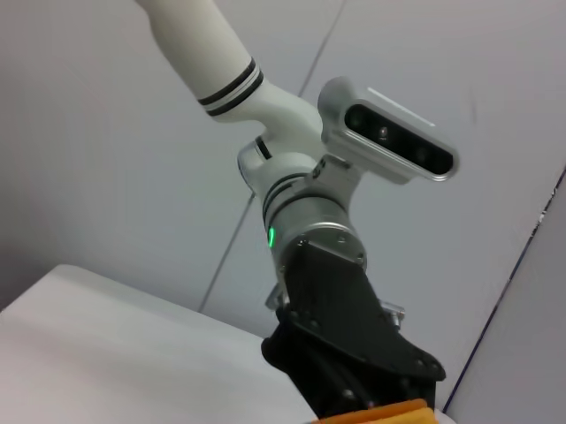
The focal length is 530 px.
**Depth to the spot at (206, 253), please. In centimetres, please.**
78.3

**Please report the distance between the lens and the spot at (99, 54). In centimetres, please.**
71.6

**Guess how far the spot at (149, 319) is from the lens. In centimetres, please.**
69.3

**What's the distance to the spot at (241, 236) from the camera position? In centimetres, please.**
79.1

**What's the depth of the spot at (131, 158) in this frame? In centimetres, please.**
74.7

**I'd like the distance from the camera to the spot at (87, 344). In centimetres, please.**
56.8

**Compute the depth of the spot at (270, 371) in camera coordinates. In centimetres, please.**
70.9

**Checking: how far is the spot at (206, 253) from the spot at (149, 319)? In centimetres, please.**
13.4

